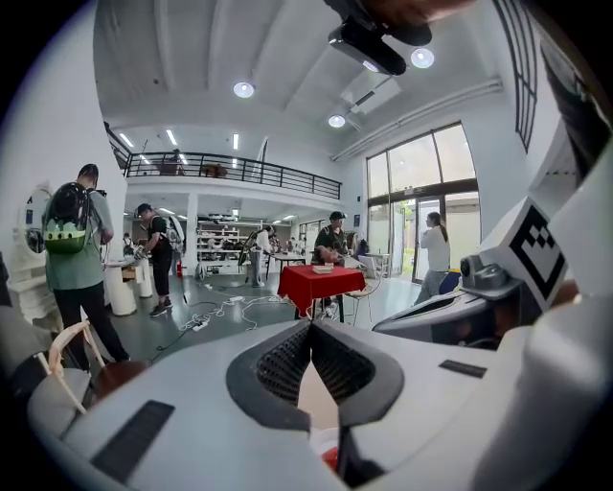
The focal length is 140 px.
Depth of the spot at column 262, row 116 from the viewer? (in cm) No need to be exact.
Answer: 419 cm
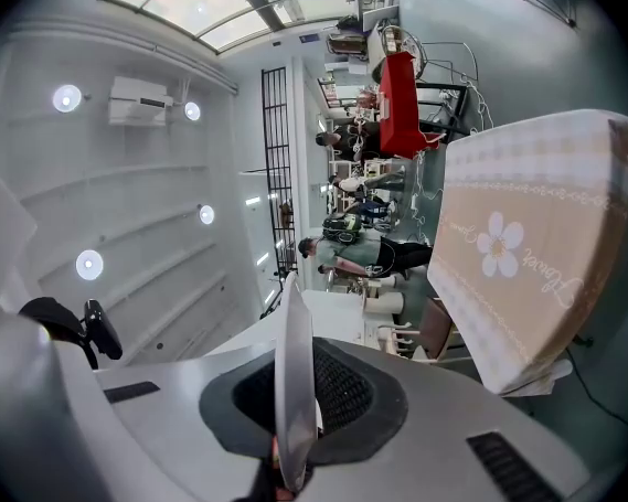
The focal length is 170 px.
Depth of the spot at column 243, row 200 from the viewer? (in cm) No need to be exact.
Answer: 595 cm
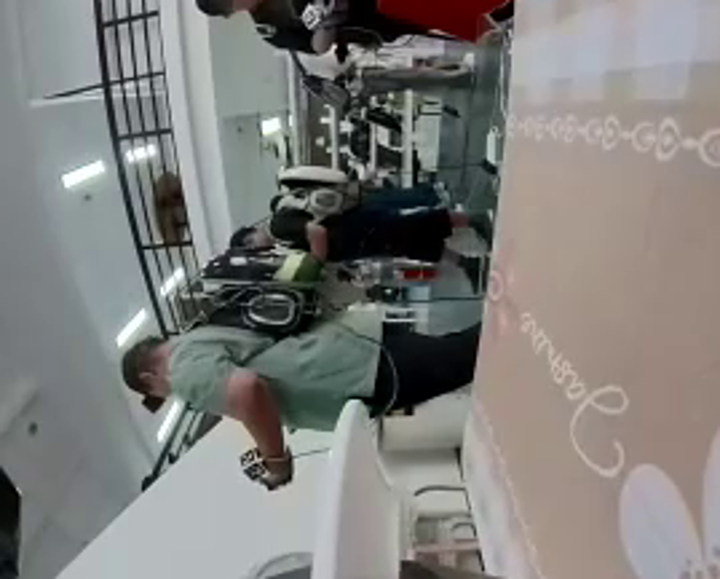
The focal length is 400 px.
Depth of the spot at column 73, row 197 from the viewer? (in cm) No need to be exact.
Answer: 572 cm
